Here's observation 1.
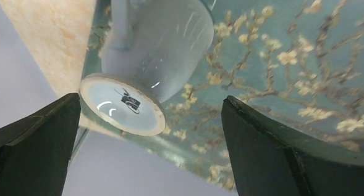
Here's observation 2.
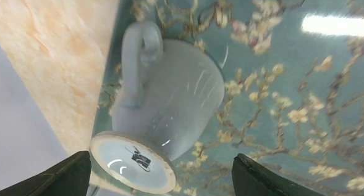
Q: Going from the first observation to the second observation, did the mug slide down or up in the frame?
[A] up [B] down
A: B
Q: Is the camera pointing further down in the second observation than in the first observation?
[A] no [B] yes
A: A
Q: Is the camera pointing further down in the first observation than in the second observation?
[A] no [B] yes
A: B
